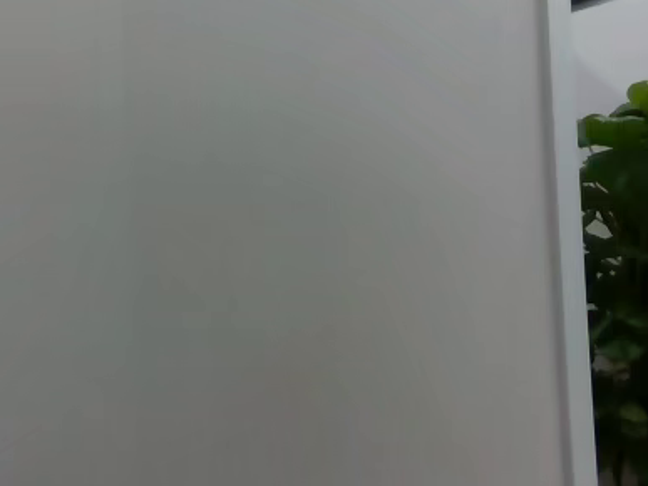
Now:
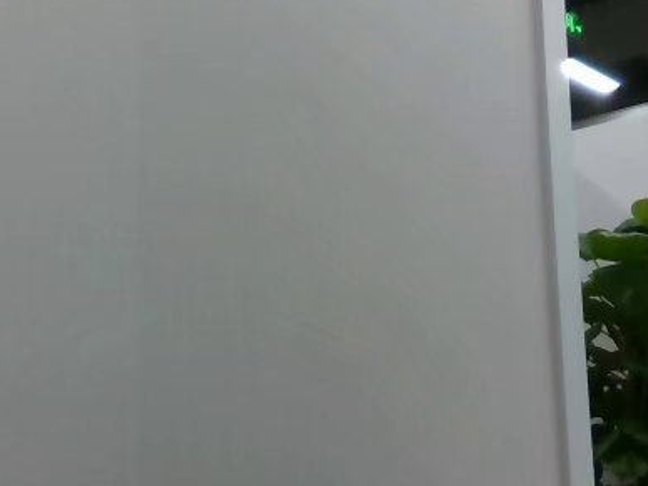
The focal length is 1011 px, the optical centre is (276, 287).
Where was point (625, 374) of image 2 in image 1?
[618, 260]
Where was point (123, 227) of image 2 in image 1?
[109, 108]
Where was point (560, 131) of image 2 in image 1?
[559, 13]
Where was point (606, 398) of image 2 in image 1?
[600, 284]
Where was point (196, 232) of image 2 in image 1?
[186, 113]
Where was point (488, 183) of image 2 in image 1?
[484, 60]
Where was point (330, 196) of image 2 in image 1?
[323, 76]
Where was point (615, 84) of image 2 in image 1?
out of view
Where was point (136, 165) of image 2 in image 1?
[121, 43]
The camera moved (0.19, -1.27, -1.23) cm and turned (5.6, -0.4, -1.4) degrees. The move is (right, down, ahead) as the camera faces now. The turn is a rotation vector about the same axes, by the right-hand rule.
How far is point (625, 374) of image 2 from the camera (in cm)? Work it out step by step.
Same point in image 1: (618, 260)
Lens distortion: small
Corrected for the turn = (618, 260) rotated by (-5.6, 0.4, 1.4) degrees = (626, 367)
Shift in y = 367 - 374 = -7 px, too small to triangulate
Estimated depth ≈ 255.1 cm
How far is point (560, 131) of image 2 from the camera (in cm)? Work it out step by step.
Same point in image 1: (559, 13)
Lens distortion: small
Corrected for the turn = (559, 13) rotated by (-5.6, 0.4, 1.4) degrees = (566, 123)
Shift in y = 123 - 131 = -8 px, too small to triangulate
Estimated depth ≈ 112.4 cm
